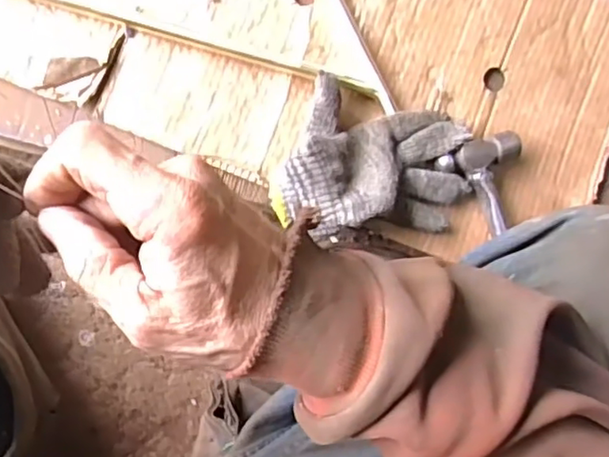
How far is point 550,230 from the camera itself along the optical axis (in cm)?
36.7

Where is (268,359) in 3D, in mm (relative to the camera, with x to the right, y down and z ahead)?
(-14, 51, 239)

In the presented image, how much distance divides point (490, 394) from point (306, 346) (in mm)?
85

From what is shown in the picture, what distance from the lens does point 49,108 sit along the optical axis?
0.550 meters

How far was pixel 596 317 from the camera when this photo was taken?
1.058ft

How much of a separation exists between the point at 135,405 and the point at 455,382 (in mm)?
422

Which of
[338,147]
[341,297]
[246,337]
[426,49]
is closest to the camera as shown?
[246,337]

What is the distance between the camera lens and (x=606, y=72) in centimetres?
63.7

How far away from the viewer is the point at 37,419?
1.693 feet

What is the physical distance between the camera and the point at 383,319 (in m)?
0.261

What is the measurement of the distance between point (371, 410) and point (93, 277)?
0.122 m

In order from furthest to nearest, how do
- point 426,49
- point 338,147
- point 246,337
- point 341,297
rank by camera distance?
point 426,49 > point 338,147 > point 341,297 > point 246,337

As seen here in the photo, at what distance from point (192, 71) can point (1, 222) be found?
1.193 feet

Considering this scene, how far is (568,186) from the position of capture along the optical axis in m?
0.644

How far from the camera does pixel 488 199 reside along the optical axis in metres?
0.610

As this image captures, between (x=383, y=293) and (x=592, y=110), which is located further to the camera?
(x=592, y=110)

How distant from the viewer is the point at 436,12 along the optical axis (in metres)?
0.617

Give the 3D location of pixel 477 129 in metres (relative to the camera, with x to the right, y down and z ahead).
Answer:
(0.172, -0.098, 0.629)

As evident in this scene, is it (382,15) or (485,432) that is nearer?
(485,432)

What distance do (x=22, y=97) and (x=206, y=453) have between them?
14.16 inches

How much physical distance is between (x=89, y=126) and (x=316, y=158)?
34.3 centimetres

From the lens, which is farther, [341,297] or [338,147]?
[338,147]

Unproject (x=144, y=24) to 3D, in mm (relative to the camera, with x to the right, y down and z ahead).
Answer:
(-149, -191, 568)
